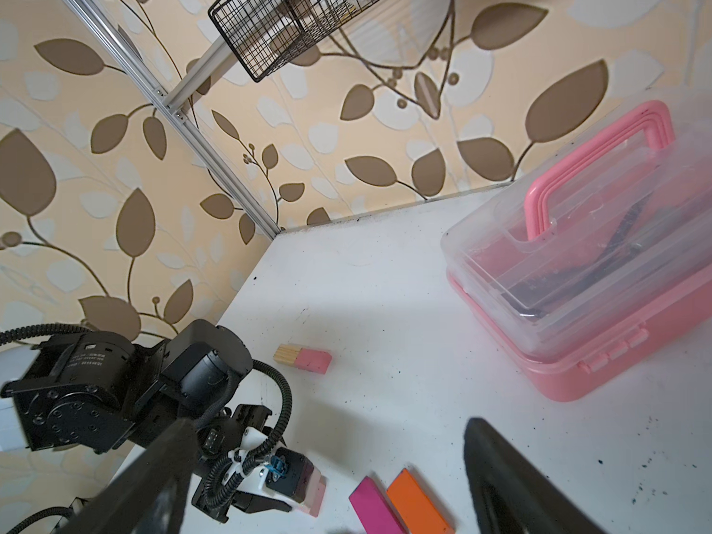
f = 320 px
(1) gripper pushed 13 centimetres where it points... still short of the pink block at pixel (303, 359)? Return a boolean.
Solution: true
(2) Quick one: lateral offset from the jaws to the pink block at pixel (303, 359)? No need to be exact.
Solution: 4 centimetres left
